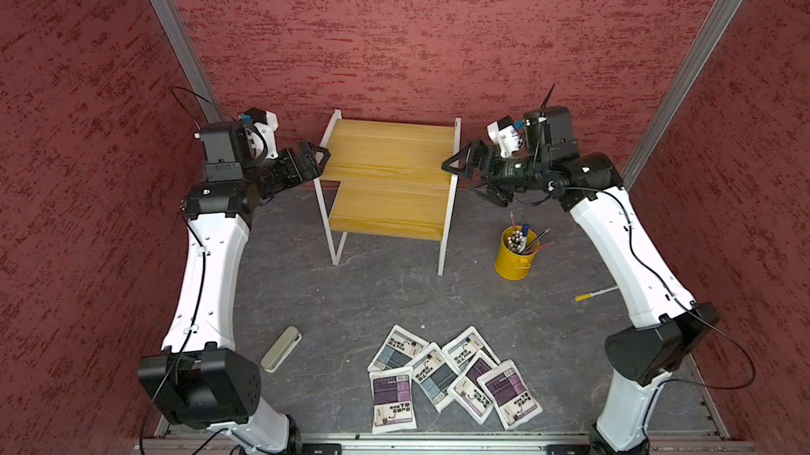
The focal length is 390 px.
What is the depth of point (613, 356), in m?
0.541
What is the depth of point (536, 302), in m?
0.989
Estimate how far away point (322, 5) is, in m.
0.841
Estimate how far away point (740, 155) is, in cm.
81.0
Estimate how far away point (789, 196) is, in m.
0.703
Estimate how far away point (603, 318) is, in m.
0.966
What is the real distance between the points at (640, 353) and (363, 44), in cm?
82.6
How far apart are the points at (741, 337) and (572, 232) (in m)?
0.452
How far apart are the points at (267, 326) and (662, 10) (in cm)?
116.0
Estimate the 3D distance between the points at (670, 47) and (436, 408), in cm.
98.8
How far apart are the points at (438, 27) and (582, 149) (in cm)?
56.9
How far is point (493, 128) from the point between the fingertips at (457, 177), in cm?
11.2
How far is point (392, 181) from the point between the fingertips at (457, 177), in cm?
13.9
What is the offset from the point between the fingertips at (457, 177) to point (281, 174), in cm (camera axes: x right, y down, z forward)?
-31.1, 0.4, -8.0
